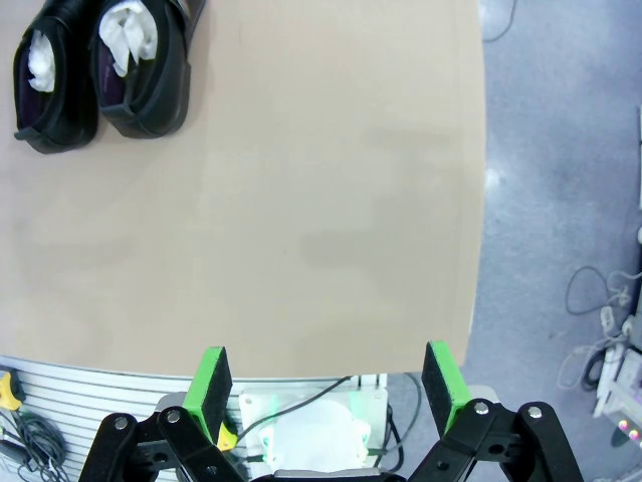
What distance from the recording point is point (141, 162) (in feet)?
1.128

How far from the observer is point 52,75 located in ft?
0.900

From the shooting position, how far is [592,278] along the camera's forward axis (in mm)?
1374

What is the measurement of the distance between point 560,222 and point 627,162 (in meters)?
0.548

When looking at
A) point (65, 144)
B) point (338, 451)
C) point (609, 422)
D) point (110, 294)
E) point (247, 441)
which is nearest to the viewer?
point (65, 144)

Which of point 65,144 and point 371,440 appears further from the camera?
point 371,440

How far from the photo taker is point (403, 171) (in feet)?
1.180

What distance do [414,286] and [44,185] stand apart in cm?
44.5

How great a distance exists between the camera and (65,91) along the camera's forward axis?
0.258 meters

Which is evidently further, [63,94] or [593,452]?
[593,452]

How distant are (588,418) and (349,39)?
234.7 cm

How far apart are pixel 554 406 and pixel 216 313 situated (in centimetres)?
193.0

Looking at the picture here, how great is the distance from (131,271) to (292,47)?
29.3cm

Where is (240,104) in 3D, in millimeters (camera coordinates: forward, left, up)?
(338, 79, 134)

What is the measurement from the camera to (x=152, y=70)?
9.95 inches

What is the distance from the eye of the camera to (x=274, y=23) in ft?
1.053

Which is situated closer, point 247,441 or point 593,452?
point 247,441

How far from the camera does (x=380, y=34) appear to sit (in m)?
0.328

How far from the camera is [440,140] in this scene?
0.354m

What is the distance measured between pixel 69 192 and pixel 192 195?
155mm

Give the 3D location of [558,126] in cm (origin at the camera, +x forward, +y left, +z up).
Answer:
(123.2, -97.5, 47.9)

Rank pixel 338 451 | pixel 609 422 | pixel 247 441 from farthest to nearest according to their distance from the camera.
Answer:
pixel 609 422
pixel 247 441
pixel 338 451

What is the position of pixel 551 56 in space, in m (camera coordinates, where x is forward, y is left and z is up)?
(1.172, -0.958, 0.775)
